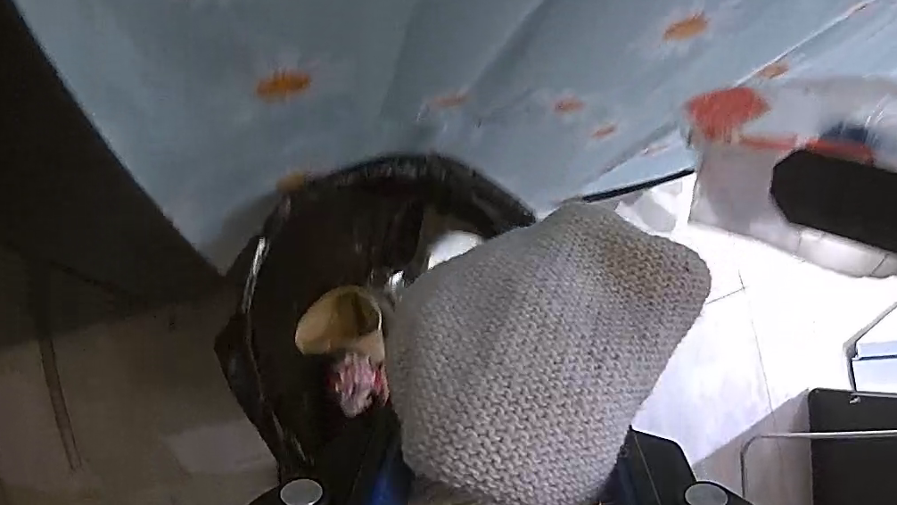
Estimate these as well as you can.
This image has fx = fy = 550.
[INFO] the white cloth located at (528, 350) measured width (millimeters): 47
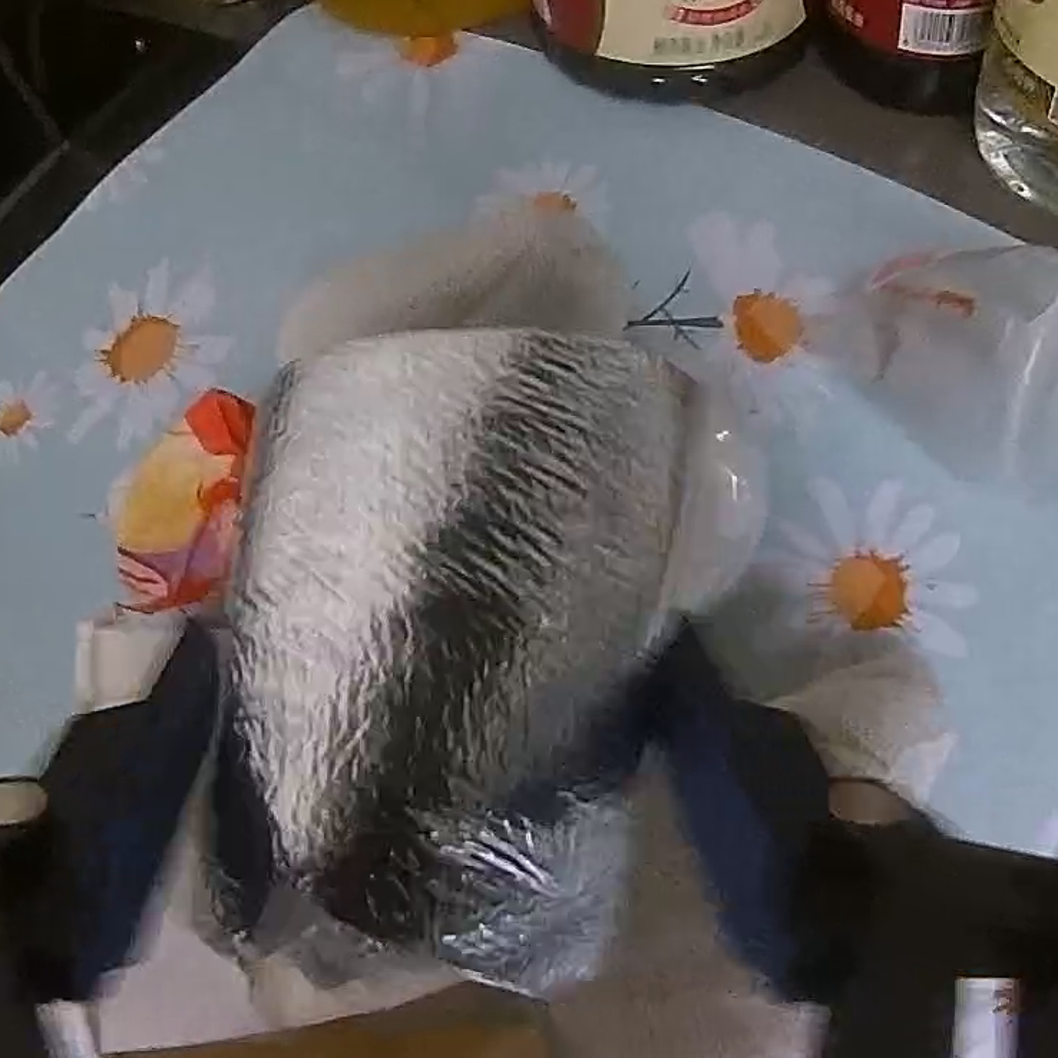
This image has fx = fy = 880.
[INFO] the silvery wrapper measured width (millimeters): 49
